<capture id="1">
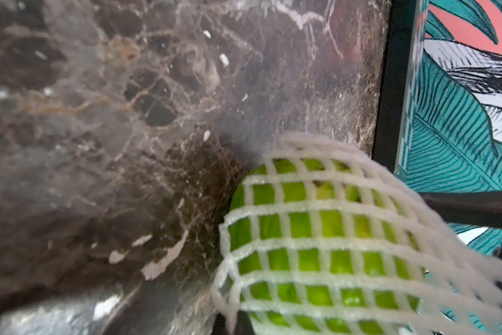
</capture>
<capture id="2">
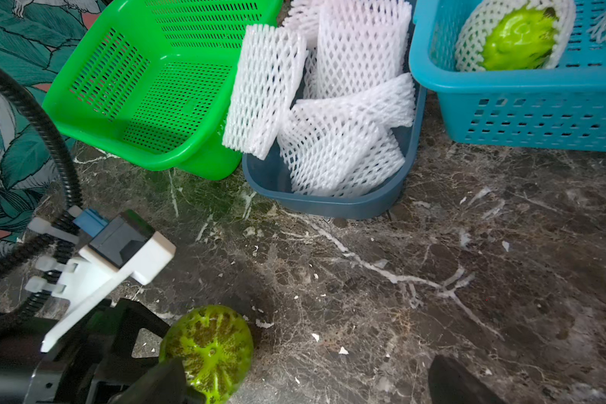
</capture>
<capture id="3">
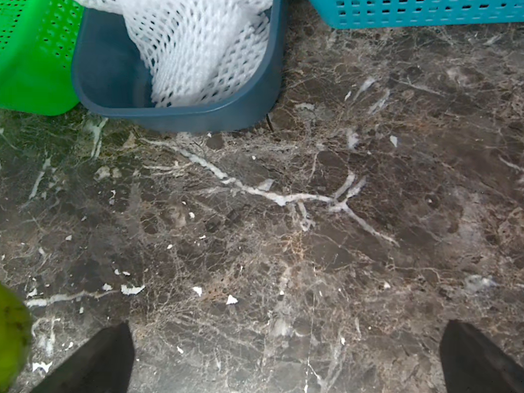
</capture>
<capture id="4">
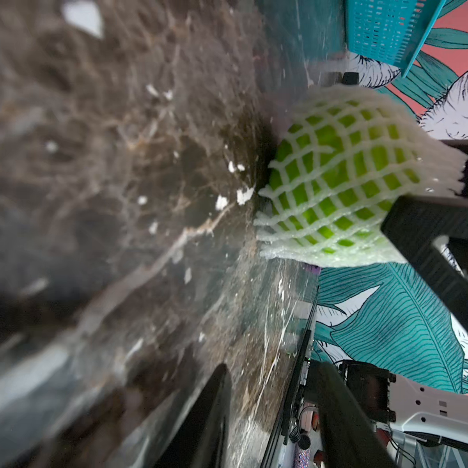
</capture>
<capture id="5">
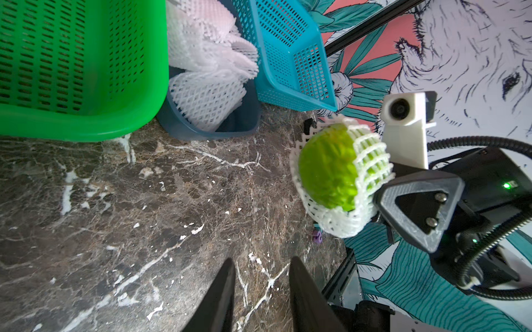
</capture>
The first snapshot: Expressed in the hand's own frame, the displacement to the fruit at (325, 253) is 2.8 cm right, 2.6 cm up and 0.4 cm forward.
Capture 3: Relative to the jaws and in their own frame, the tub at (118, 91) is 14.0 cm left, 0.7 cm up and 21.0 cm forward.
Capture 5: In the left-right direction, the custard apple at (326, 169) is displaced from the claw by 5.1 cm right.
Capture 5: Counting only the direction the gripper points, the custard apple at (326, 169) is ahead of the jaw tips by 6.5 cm.
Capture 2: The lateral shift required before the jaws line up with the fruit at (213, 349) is 7.2 cm left.
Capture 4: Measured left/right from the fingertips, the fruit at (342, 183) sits 2.8 cm right.
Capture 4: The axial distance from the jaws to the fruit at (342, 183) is 3.8 cm.
